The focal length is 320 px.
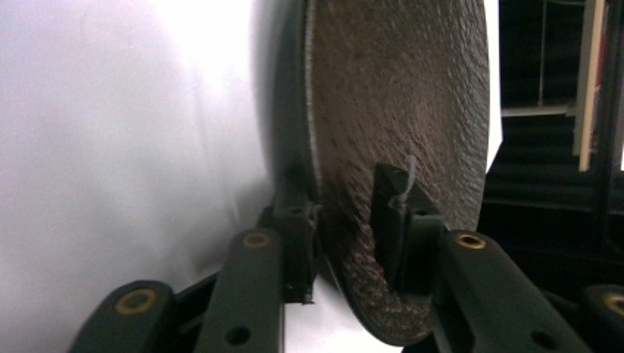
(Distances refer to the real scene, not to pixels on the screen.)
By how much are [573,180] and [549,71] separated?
51.4 cm

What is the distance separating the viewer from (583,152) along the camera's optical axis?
1099mm

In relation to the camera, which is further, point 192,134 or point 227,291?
point 192,134

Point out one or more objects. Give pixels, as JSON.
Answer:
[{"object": "plate", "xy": [398, 94]}]

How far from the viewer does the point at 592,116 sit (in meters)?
1.05

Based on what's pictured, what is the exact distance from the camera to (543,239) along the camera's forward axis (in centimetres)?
115.3

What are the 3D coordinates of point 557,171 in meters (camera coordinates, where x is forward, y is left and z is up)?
(1.505, -1.165, 0.023)

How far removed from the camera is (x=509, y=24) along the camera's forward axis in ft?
4.87

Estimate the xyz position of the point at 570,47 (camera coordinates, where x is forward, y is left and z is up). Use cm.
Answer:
(138.5, -112.8, 56.0)

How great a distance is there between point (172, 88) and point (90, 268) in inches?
1.85

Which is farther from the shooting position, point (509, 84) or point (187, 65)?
point (509, 84)

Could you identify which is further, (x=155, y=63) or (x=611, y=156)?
(x=611, y=156)

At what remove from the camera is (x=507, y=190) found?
165.1 cm

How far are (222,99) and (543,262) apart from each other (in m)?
1.23

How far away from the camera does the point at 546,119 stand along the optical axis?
4.869 ft

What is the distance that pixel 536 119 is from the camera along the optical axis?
4.944ft

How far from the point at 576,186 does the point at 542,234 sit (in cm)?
51.5

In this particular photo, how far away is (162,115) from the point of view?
82 millimetres
